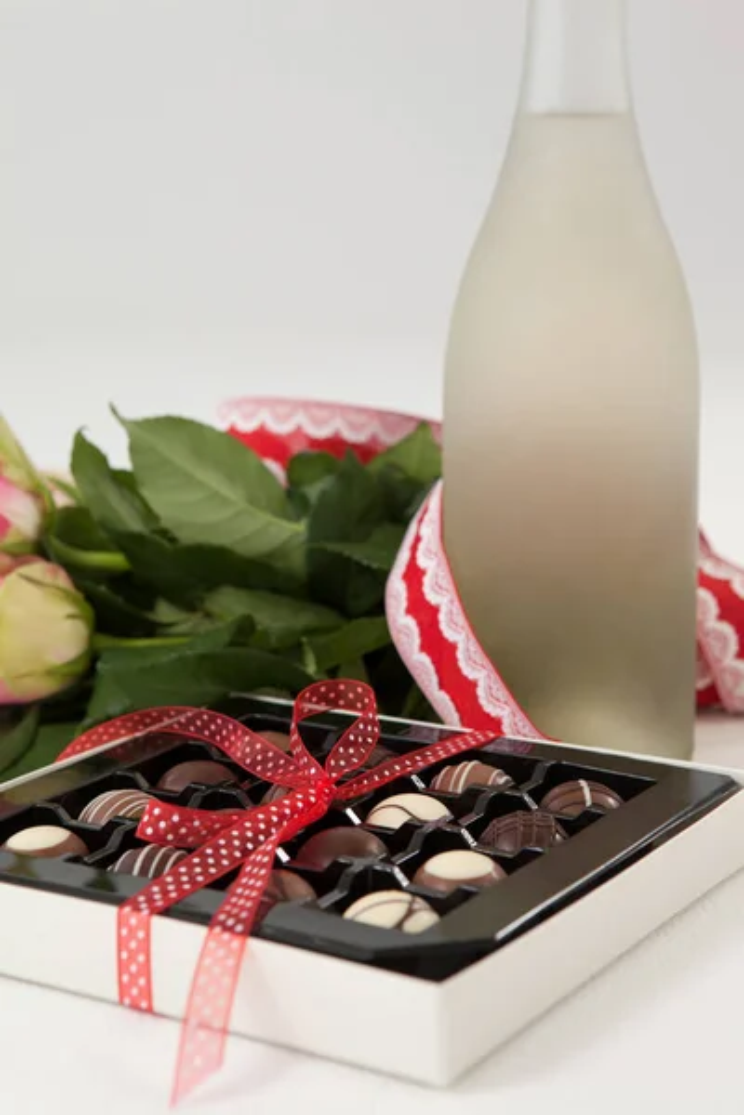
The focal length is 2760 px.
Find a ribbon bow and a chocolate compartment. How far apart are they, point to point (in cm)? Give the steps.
Ribbon bow: pixel (242, 844), depth ≈ 83.9 cm
Chocolate compartment: pixel (588, 775), depth ≈ 90.7 cm
Offset in the image plane ≈ 11.2 cm
Depth offset = 90.7 − 83.9 = 6.8 cm
Straight-line distance = √(offset in the image plane² + depth offset²) = √(11.2² + 6.8²) = 13.1 cm
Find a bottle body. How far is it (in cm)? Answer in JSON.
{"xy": [579, 441], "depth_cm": 100.1}
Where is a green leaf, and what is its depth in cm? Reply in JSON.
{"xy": [186, 679], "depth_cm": 100.2}
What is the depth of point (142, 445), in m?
1.08
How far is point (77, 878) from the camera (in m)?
0.82
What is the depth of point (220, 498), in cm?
108.5
